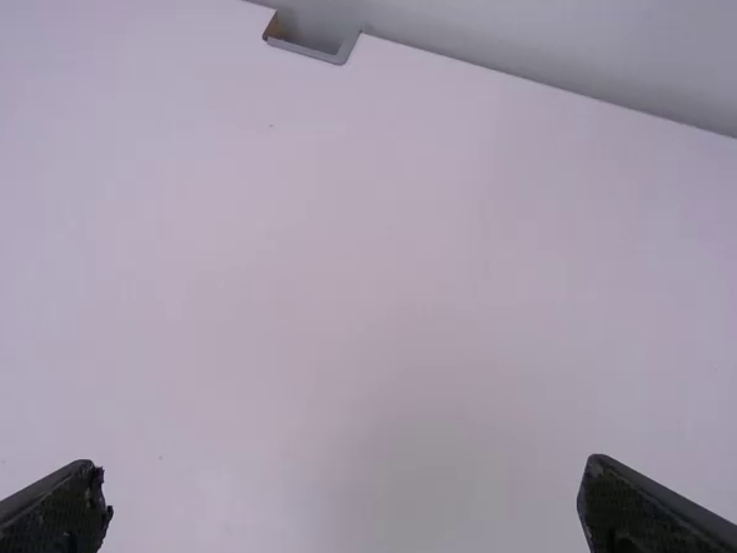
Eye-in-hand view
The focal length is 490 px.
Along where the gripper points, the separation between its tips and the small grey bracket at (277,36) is 33.2 centimetres.
